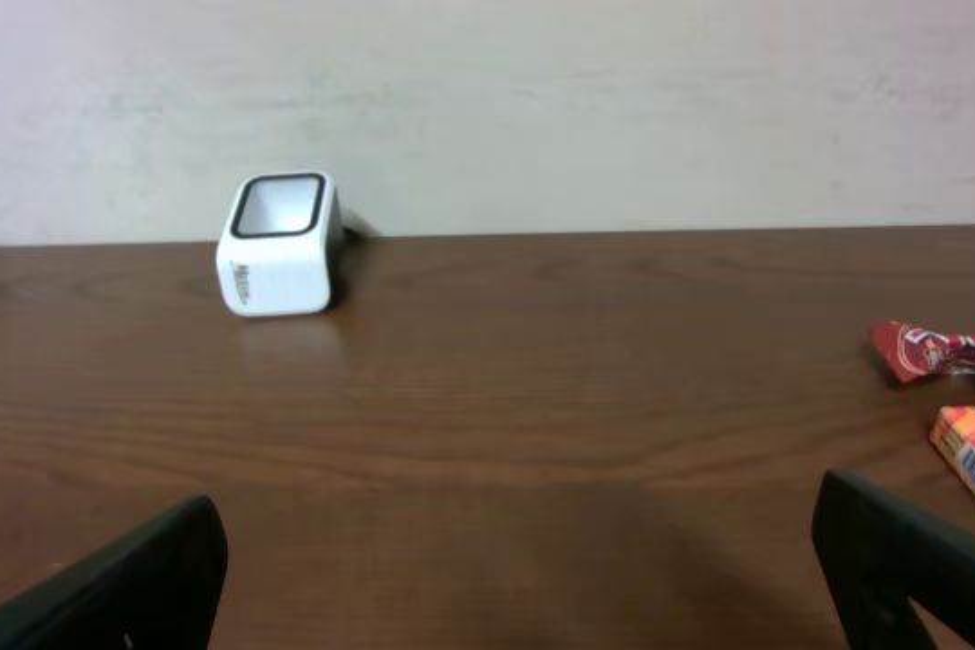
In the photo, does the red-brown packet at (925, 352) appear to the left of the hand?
no
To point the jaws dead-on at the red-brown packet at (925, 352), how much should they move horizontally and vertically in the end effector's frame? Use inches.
right 10 in, then down 4 in
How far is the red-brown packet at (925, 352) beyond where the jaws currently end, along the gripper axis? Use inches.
10 in
